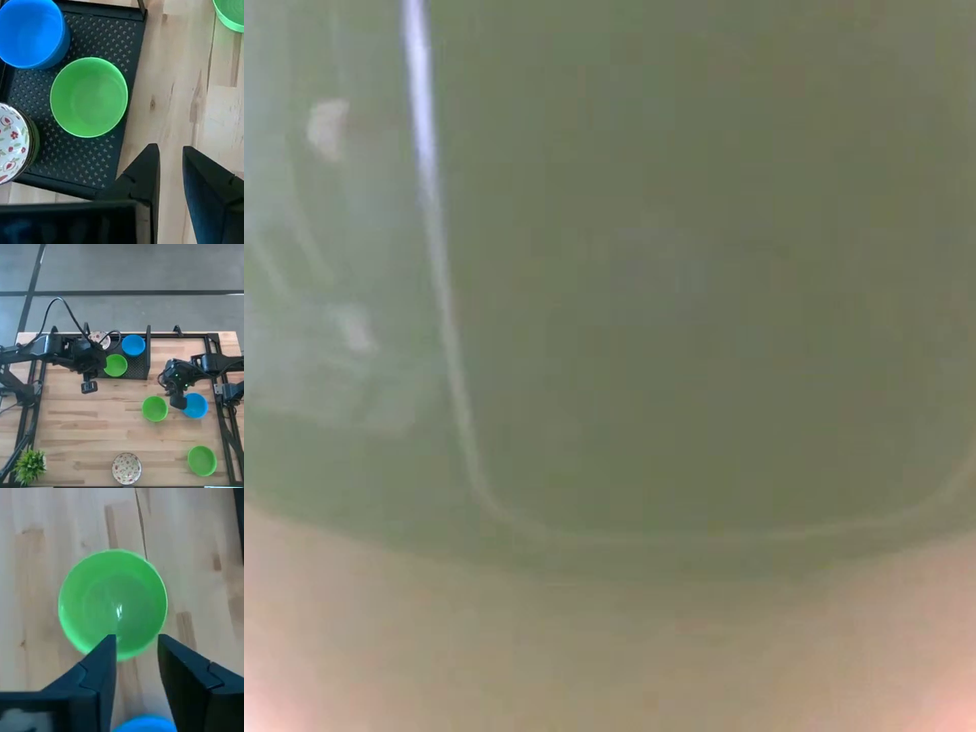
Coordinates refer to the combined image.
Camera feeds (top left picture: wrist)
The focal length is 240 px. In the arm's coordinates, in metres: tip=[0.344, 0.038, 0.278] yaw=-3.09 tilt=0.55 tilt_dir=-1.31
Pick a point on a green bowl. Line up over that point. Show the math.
Green bowl: pixel (89, 96)
Where the gripper would land: (180, 157)
Offset right in the image ≈ -0.145 m
Offset up in the image ≈ 0.098 m
Image right, in the arm's axes = (cos(yaw), sin(yaw)) = (cos(-3.09), sin(-3.09)) = (-0.999, -0.052)
Image up, in the arm's axes = (-sin(yaw), cos(yaw)) = (0.052, -0.999)
Move = offset right × image right + offset up × image up = -0.145 × (-0.999, -0.052) + 0.098 × (0.052, -0.999) = (0.150, -0.090) m
New position = tip + move = (0.344, 0.038) + (0.150, -0.090) = (0.494, -0.052) m
Distance to move = √(0.150² + (-0.090)²) = 0.175 m
Lined up before moving (within 0.02 m)? 0.175 ≥ 0.02, so no
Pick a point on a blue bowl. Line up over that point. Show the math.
Blue bowl: pixel (28, 29)
Where the gripper would land: (180, 157)
Offset right in the image ≈ -0.252 m
Offset up in the image ≈ 0.214 m
Image right, in the arm's axes = (cos(yaw), sin(yaw)) = (cos(-3.09), sin(-3.09)) = (-0.999, -0.052)
Image up, in the arm's axes = (-sin(yaw), cos(yaw)) = (0.052, -0.999)
Move = offset right × image right + offset up × image up = -0.252 × (-0.999, -0.052) + 0.214 × (0.052, -0.999) = (0.263, -0.201) m
New position = tip + move = (0.344, 0.038) + (0.263, -0.201) = (0.607, -0.163) m
Distance to move = √(0.263² + (-0.201)²) = 0.331 m
Lined up before moving (within 0.02 m)? 0.331 ≥ 0.02, so no
